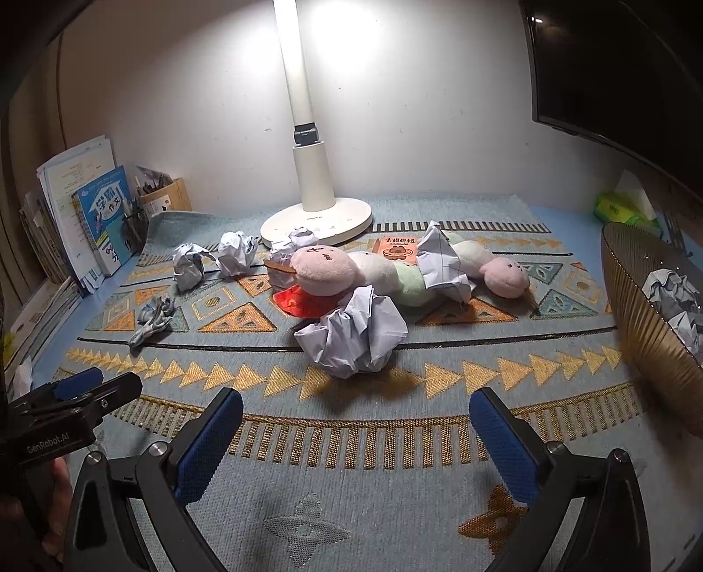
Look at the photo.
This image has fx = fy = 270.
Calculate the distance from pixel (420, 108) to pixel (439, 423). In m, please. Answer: Around 0.41 m.
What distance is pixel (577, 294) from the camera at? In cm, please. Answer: I'd estimate 20 cm.
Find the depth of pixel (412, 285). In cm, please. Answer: I'd estimate 19 cm.
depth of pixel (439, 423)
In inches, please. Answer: Estimated at 5 in.
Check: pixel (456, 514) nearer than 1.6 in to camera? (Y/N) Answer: N
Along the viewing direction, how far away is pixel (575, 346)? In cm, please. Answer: Close to 16 cm.
